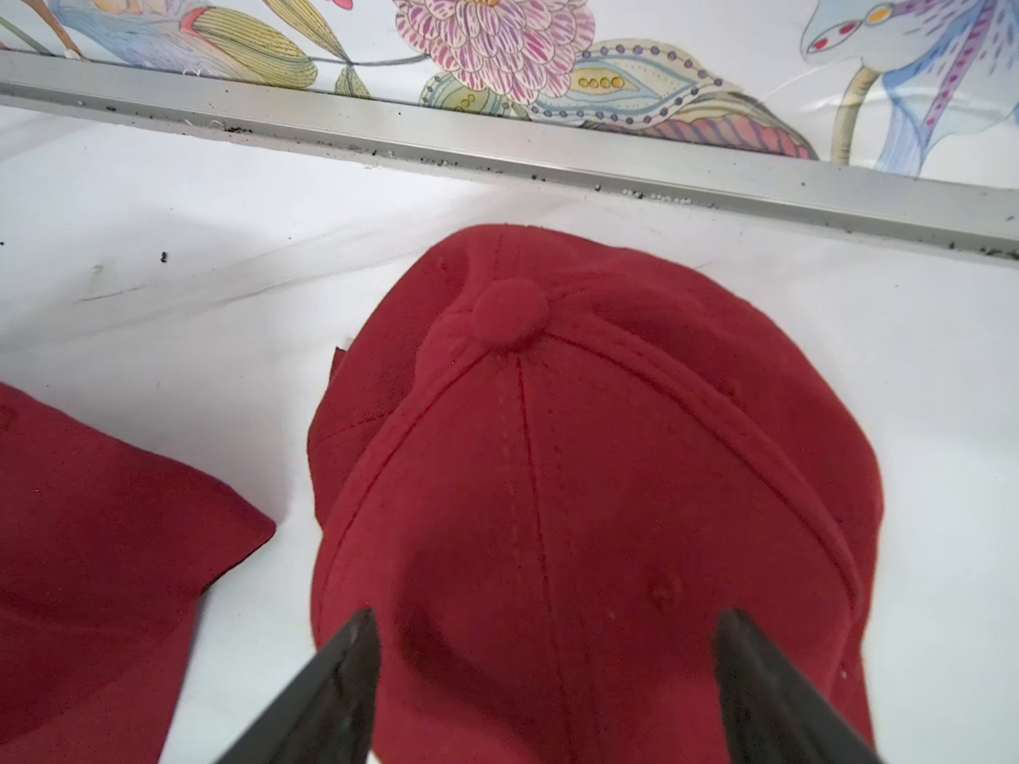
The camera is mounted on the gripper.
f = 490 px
Hey, how wide's the top button @ (511, 310)?
=> about 0.016 m
Depth to the red cap @ (593, 464), please.
=> about 0.096 m
